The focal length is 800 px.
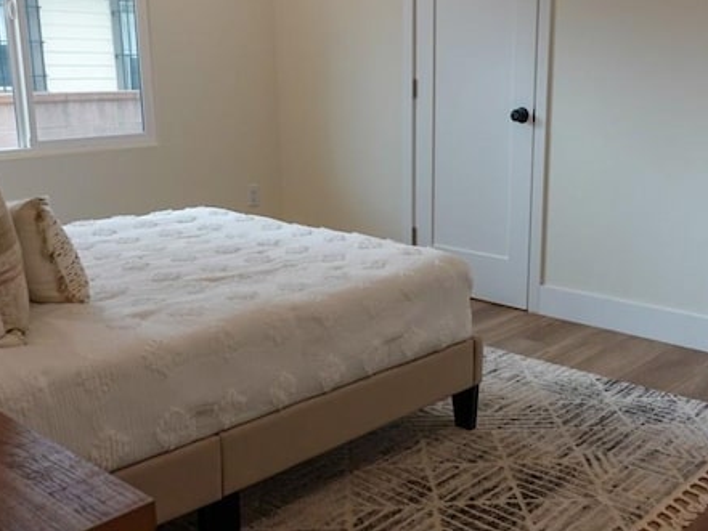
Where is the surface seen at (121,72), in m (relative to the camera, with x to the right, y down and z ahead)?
(-1.27, -1.05, 4.40)

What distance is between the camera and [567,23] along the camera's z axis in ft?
11.9

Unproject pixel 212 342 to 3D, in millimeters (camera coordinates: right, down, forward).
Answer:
(-329, 180, 1878)

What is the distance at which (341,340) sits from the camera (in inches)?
84.9

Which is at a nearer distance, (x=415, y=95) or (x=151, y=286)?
(x=151, y=286)

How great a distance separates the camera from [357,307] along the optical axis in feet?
7.20

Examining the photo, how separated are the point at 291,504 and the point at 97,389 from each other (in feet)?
2.50

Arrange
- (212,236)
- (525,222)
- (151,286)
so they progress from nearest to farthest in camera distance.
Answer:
1. (151,286)
2. (212,236)
3. (525,222)

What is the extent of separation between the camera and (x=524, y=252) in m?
3.99

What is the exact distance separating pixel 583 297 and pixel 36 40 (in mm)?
2972

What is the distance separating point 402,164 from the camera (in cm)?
447

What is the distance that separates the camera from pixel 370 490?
2.29m

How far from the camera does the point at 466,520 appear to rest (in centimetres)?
213

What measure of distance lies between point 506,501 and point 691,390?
3.85 feet

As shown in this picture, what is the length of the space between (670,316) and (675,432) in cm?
97

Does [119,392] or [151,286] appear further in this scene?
[151,286]

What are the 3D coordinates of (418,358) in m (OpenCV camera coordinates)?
(0.19, 0.28, 2.41)

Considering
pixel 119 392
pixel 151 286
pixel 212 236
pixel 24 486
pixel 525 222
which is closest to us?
pixel 24 486

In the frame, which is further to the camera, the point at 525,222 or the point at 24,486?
the point at 525,222

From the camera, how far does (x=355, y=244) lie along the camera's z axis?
8.88 ft

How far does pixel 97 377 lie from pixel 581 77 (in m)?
2.72

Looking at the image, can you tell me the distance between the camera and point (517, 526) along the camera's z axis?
6.89ft

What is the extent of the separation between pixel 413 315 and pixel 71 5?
2829 mm
